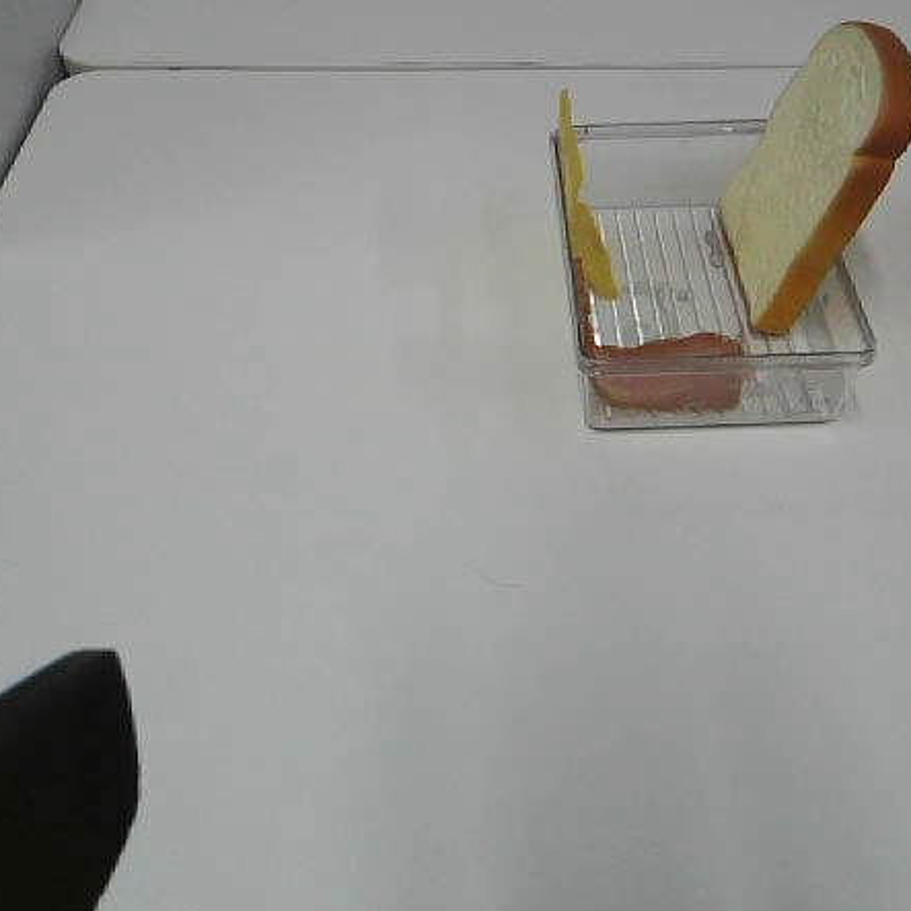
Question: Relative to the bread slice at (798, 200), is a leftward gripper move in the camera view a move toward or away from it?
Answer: away from

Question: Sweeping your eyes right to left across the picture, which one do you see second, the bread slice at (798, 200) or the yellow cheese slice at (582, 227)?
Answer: the yellow cheese slice

